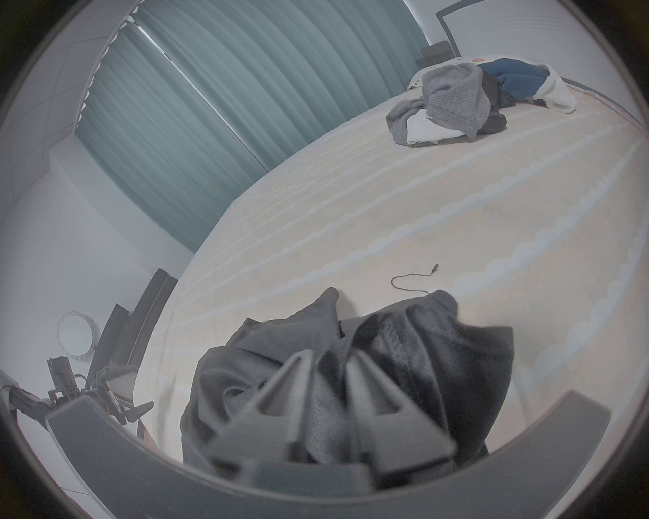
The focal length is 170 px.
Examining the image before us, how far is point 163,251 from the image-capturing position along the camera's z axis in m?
1.722

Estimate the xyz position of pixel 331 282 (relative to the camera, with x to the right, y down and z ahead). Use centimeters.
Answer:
(0.8, 2.4, 18.7)

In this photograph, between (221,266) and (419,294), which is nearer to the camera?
(419,294)

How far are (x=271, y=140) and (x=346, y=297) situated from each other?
1.547 meters

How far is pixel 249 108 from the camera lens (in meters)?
1.034

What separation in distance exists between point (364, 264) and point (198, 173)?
1922 millimetres

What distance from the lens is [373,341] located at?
0.101 m

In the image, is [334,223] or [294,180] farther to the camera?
[294,180]

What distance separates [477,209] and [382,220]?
0.104 meters

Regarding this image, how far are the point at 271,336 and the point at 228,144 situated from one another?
66.86 inches

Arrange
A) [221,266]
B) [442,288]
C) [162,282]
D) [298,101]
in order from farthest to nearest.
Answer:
[162,282] > [298,101] > [221,266] > [442,288]

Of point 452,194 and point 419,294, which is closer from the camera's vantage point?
point 419,294

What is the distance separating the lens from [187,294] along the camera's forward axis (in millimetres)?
501

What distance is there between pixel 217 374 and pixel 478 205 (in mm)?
292

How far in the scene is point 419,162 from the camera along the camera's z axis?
0.231m

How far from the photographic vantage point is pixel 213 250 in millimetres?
623

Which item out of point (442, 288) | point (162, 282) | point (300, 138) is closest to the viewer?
point (442, 288)

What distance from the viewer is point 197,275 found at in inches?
21.66

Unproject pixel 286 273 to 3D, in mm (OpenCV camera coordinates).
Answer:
(-53, 19, 243)

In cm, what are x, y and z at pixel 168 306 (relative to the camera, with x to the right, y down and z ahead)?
(-67.9, 20.3, 59.9)

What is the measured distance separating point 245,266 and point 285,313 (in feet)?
0.623

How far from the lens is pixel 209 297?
363mm

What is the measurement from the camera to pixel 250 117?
1.085m
